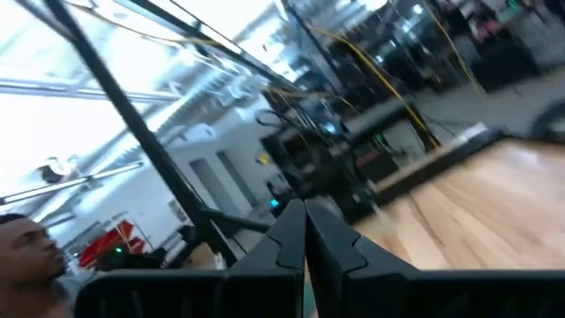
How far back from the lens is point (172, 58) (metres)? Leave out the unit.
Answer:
3.73
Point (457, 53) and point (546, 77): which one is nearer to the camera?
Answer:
point (546, 77)
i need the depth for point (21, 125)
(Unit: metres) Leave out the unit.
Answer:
2.94
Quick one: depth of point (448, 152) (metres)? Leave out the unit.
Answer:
0.70
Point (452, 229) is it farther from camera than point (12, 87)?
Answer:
Nope
